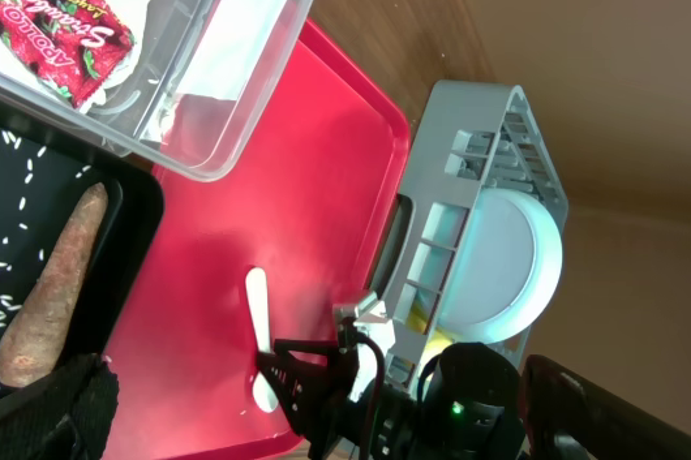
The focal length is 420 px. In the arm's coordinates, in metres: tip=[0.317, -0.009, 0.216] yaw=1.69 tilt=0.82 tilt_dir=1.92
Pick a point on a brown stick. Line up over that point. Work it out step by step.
Brown stick: at (31, 344)
Spot straight below the gripper: (35, 204)
Error right in the image ≈ -0.020 m
Error up in the image ≈ -0.073 m
Image right, in the arm's axes = (cos(yaw), sin(yaw)) = (cos(1.69), sin(1.69)) = (-0.119, 0.993)
Image up, in the arm's axes = (-sin(yaw), cos(yaw)) = (-0.993, -0.119)
Move = error right · image right + error up · image up = -0.020 · (-0.119, 0.993) + (-0.073) · (-0.993, -0.119) = (0.075, -0.011) m
Goal = tip + move = (0.317, -0.009) + (0.075, -0.011) = (0.392, -0.020) m
Length of the move = √(0.075² + (-0.011)²) = 0.076 m
Lined up already (within 0.02 m)? 0.076 ≥ 0.02, so no
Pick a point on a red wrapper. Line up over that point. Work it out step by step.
Red wrapper: at (60, 29)
Spot straight below the gripper: (35, 204)
Error right in the image ≈ 0.018 m
Error up in the image ≈ 0.094 m
Image right, in the arm's axes = (cos(yaw), sin(yaw)) = (cos(1.69), sin(1.69)) = (-0.119, 0.993)
Image up, in the arm's axes = (-sin(yaw), cos(yaw)) = (-0.993, -0.119)
Move = error right · image right + error up · image up = 0.018 · (-0.119, 0.993) + 0.094 · (-0.993, -0.119) = (-0.095, 0.007) m
Goal = tip + move = (0.317, -0.009) + (-0.095, 0.007) = (0.222, -0.002) m
Length of the move = √((-0.095)² + 0.007²) = 0.095 m
Lined up already (within 0.02 m)? 0.095 ≥ 0.02, so no
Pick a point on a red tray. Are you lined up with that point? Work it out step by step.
Red tray: at (288, 218)
Spot straight below the gripper: (35, 204)
Error right in the image ≈ 0.204 m
Error up in the image ≈ -0.048 m
Image right, in the arm's axes = (cos(yaw), sin(yaw)) = (cos(1.69), sin(1.69)) = (-0.119, 0.993)
Image up, in the arm's axes = (-sin(yaw), cos(yaw)) = (-0.993, -0.119)
Move = error right · image right + error up · image up = 0.204 · (-0.119, 0.993) + (-0.048) · (-0.993, -0.119) = (0.023, 0.208) m
Goal = tip + move = (0.317, -0.009) + (0.023, 0.208) = (0.340, 0.199) m
Length of the move = √(0.023² + 0.208²) = 0.209 m
Lined up (within 0.02 m)? 0.209 ≥ 0.02, so no
